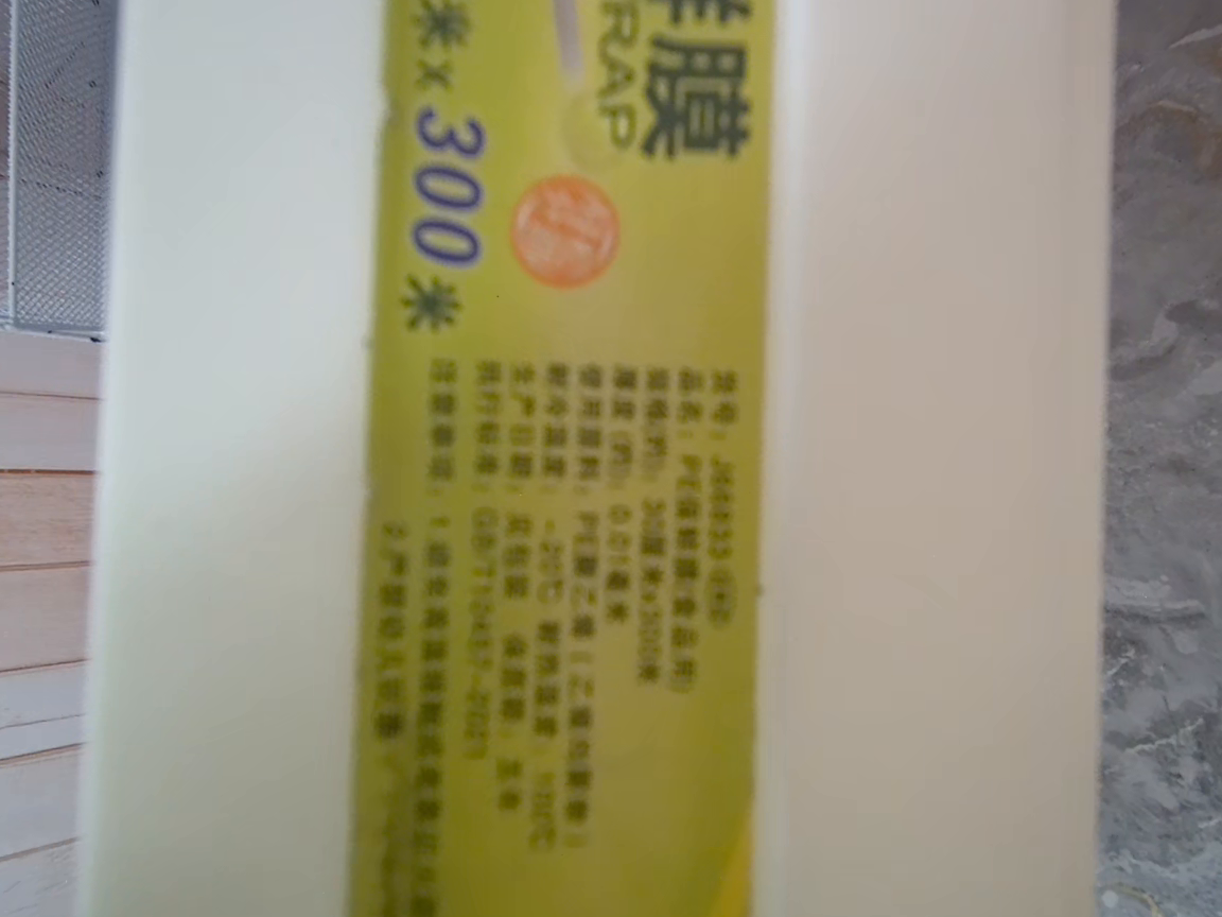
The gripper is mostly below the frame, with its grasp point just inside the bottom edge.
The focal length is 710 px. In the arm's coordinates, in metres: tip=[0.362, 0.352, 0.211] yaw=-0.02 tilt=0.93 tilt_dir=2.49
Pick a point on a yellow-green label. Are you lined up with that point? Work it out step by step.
Yellow-green label: pixel (550, 222)
Where the gripper would land if lowered vertically: (1097, 676)
Offset right in the image ~ 0.024 m, ignoring height (the point only appears left of the landing spot because of the viewpoint)
Offset up in the image ~ 0.068 m
Image right, in the arm's axes = (cos(yaw), sin(yaw)) = (cos(-0.02), sin(-0.02)) = (1.000, -0.020)
Image up, in the arm's axes = (-sin(yaw), cos(yaw)) = (0.020, 1.000)
Move = offset right * image right + offset up * image up = 0.024 * (1.000, -0.020) + 0.068 * (0.020, 1.000) = (0.025, 0.068) m
Target = tip + move = (0.362, 0.352) + (0.025, 0.068) = (0.387, 0.420) m
Distance to move = sqrt(0.025**2 + 0.068**2) = 0.072 m
Lined up (within 0.02 m)? 0.072 >= 0.02, so no
